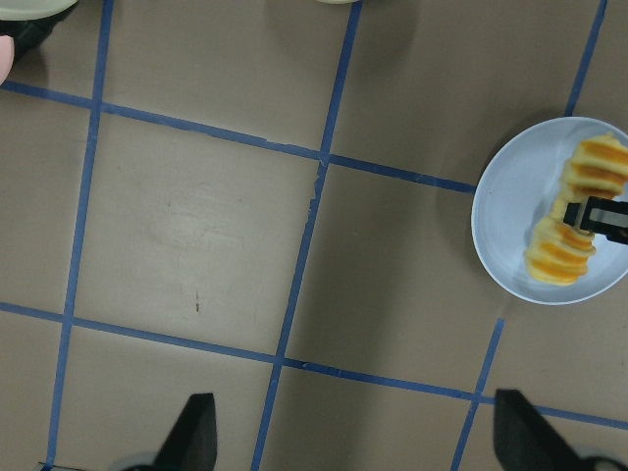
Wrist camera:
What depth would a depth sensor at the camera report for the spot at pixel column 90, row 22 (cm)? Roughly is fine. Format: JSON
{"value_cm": 45}
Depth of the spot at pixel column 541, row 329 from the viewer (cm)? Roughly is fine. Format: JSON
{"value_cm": 53}
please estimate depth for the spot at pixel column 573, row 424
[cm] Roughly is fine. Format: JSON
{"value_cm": 56}
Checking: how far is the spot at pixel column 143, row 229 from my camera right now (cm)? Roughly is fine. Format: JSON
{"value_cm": 49}
